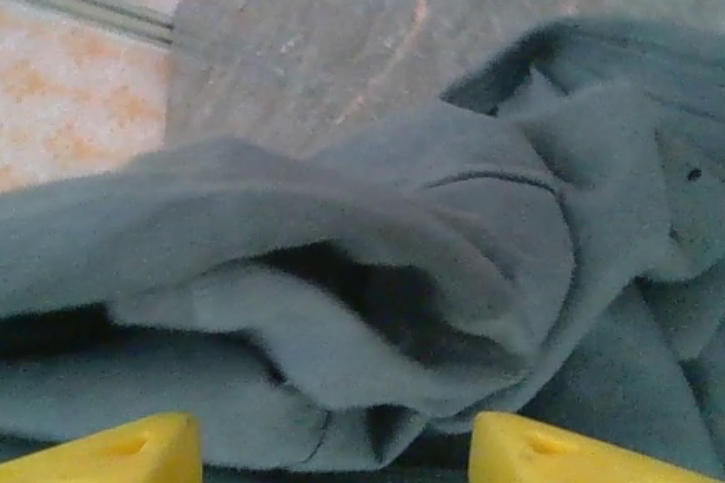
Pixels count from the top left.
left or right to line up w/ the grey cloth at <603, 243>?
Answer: right
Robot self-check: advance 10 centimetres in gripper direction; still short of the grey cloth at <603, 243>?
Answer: Nope.
